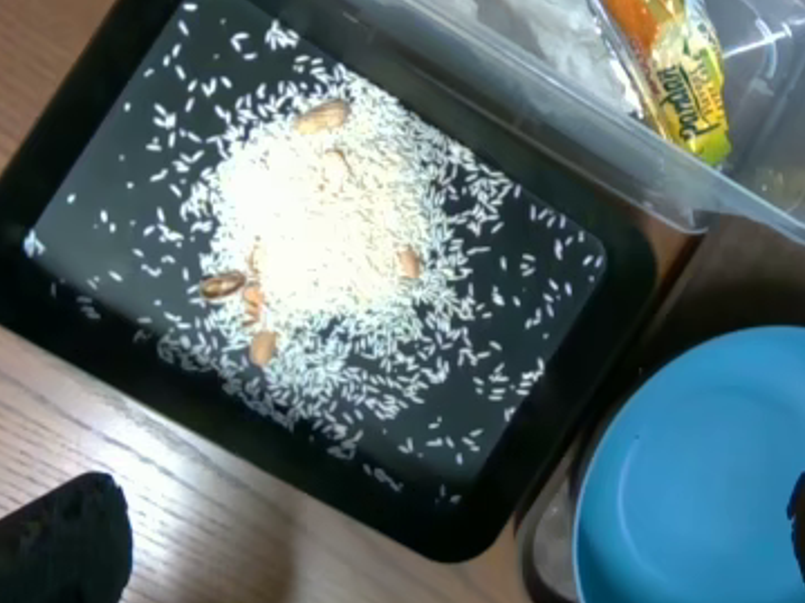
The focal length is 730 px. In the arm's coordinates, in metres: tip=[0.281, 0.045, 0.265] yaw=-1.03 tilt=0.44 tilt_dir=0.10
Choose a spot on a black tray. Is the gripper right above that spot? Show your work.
Black tray: at (43, 303)
Where the gripper would land: (345, 289)
Gap right in the image ≈ -0.139 m
Gap up in the image ≈ -0.006 m
Image right, in the arm's axes = (cos(yaw), sin(yaw)) = (cos(-1.03), sin(-1.03)) = (0.515, -0.857)
Image up, in the arm's axes = (-sin(yaw), cos(yaw)) = (0.857, 0.515)
Move = gap right · image right + gap up · image up = -0.139 · (0.515, -0.857) + (-0.006) · (0.857, 0.515) = (-0.077, 0.116) m
Target = tip + move = (0.281, 0.045) + (-0.077, 0.116) = (0.204, 0.161) m
Length of the move = √((-0.077)² + 0.116²) = 0.139 m
Lined up (within 0.02 m)? 0.139 ≥ 0.02, so no
